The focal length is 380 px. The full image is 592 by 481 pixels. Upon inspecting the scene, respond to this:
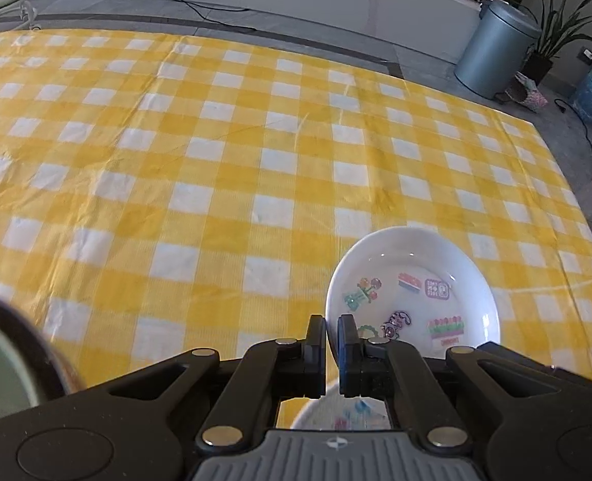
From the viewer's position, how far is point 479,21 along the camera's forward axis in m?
1.259

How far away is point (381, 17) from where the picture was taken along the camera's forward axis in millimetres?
1314

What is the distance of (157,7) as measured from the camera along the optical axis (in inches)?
48.12

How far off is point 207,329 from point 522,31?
4.846 ft

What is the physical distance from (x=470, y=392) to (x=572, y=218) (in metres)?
0.417

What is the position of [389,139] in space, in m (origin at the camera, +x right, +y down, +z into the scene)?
(0.092, -0.101, 0.363)

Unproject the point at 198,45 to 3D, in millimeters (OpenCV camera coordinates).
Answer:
(-118, -224, 395)

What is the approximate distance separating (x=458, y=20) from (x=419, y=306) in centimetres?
155.8

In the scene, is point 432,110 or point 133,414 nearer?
point 133,414

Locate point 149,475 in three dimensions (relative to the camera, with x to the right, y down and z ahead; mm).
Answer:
(-24, 37, 49)

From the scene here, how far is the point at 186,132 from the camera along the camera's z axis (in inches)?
12.17

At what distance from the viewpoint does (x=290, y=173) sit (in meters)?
0.305

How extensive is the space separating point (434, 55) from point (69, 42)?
147.2cm

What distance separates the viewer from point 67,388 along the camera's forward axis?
105 mm

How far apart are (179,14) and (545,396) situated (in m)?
1.540

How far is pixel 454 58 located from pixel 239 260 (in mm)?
1577

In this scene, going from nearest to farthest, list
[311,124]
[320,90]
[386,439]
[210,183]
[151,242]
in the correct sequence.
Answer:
[386,439] → [151,242] → [210,183] → [311,124] → [320,90]

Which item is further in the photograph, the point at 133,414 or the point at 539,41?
the point at 539,41

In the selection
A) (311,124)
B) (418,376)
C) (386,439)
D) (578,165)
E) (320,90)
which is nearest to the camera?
(386,439)

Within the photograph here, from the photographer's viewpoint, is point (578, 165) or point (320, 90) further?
point (578, 165)

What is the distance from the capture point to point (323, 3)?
4.234ft

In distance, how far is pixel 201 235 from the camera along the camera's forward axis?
0.255m

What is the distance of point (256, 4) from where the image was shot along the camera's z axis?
1299 mm
